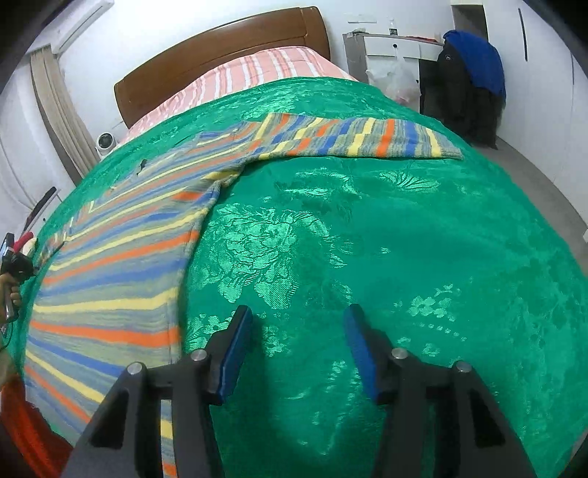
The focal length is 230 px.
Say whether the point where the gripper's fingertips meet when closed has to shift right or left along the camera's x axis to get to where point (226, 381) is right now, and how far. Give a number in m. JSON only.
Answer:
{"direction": "left", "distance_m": 0.026}

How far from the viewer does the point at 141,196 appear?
10.77 inches

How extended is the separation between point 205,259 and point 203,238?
0.02m

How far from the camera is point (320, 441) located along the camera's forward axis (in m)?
0.08

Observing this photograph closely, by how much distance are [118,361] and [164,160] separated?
378mm

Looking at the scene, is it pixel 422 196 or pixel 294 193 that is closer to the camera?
pixel 422 196

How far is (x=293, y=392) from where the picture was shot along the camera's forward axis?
0.313 feet

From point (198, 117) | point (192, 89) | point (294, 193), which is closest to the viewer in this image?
point (294, 193)

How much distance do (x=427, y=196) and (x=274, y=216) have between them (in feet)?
0.39

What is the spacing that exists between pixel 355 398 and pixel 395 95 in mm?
1675

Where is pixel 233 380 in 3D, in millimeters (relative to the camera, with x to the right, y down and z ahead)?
(-25, 48, 75)

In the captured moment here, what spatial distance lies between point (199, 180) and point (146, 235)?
8.7 centimetres

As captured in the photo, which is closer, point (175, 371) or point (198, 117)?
point (175, 371)

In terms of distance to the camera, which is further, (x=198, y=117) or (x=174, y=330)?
(x=198, y=117)

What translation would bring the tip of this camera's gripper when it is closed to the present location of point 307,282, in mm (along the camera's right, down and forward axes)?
(4, -19, 4)

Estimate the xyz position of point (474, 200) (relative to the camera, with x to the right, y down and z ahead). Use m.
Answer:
(0.136, -0.041, 0.133)

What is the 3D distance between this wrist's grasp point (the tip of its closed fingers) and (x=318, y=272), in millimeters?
28

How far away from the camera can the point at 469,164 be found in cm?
16.3

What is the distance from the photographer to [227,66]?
1.06m

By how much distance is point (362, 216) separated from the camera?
0.15 meters

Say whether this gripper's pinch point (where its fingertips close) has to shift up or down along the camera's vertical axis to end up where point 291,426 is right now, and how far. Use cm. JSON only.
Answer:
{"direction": "down", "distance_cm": 4.4}

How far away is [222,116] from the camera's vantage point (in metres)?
0.50

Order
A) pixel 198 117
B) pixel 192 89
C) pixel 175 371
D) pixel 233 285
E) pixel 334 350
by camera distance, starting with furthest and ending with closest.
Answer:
pixel 192 89
pixel 198 117
pixel 233 285
pixel 334 350
pixel 175 371

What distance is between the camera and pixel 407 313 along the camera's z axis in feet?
0.35

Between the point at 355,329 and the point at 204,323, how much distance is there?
0.09 m

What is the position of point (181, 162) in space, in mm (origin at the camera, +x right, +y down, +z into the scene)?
(-191, -150, 316)

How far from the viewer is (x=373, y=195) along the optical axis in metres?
0.16
